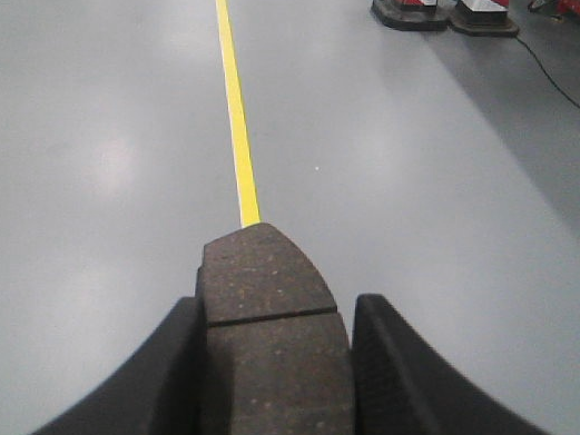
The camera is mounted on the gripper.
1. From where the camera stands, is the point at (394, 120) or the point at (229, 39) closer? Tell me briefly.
The point at (394, 120), by the look of it.
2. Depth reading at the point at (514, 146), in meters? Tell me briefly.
Approximately 2.07 m.
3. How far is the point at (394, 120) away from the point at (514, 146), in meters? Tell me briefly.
Straight line: 0.45 m.
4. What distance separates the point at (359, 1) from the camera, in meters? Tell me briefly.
Roughly 3.06 m.
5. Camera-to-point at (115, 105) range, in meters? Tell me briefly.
Looks like 2.00 m.
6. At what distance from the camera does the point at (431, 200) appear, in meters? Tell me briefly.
Estimated at 1.77 m.
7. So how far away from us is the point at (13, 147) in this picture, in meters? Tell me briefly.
Approximately 1.77 m.
